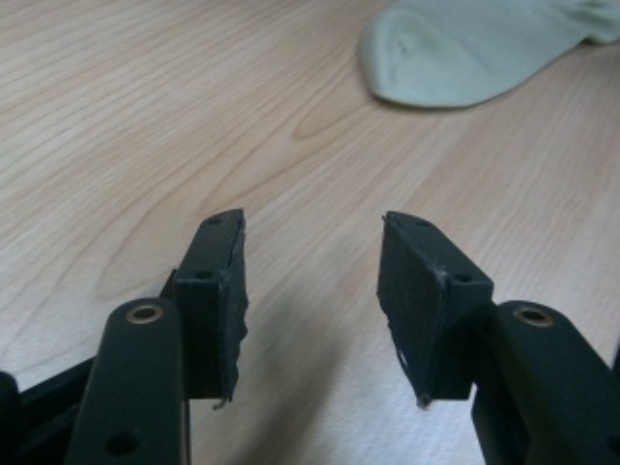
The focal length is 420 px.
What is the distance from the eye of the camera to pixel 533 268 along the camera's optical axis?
149 mm

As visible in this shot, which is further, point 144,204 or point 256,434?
point 144,204

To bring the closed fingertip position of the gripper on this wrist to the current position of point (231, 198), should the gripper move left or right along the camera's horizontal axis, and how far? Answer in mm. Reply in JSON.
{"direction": "left", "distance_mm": 27}

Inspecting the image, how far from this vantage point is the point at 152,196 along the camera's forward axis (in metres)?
0.130

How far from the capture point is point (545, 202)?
168 millimetres

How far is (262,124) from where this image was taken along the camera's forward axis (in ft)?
0.519

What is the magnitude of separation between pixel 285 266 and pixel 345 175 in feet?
0.148

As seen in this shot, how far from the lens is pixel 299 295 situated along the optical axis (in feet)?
0.405

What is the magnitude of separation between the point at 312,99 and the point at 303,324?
0.097 m

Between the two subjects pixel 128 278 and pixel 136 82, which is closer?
pixel 128 278

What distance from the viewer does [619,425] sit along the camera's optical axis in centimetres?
5.2

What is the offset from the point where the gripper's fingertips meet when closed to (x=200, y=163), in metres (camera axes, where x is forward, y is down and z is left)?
(0.029, -0.030, 0.039)

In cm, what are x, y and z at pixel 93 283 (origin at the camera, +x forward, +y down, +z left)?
(11.1, 1.4, 6.0)

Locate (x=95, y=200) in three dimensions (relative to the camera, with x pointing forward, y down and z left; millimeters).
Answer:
(125, -10, 67)

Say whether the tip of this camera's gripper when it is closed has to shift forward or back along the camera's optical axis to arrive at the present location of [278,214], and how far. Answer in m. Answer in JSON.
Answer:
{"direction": "forward", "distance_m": 0.025}

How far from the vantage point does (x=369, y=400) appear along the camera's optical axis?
11.1 centimetres

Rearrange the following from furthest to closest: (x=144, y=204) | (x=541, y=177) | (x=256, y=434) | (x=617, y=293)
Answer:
1. (x=541, y=177)
2. (x=617, y=293)
3. (x=144, y=204)
4. (x=256, y=434)

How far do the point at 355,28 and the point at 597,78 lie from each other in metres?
0.129

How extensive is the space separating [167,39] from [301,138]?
7.6 centimetres

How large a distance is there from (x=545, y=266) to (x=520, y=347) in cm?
9.9

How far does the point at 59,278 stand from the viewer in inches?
4.32

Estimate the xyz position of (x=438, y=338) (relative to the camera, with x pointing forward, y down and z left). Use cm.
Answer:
(7.7, 1.9, -2.3)

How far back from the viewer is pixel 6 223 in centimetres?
11.4

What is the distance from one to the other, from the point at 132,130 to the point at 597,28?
260mm

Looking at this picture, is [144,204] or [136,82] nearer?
[144,204]

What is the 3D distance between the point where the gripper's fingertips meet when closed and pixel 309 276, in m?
0.016

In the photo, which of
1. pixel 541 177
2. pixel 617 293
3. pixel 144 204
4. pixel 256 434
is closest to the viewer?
pixel 256 434
